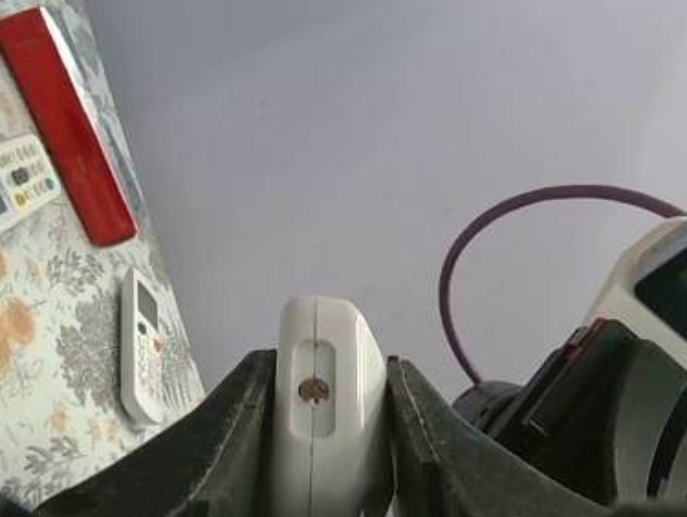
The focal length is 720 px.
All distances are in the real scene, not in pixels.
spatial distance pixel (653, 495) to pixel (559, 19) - 0.68 meters
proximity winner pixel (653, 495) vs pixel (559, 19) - pixel (653, 495)
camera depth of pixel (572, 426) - 0.25 meters
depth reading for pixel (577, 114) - 0.79 meters
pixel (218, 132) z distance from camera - 0.83 meters
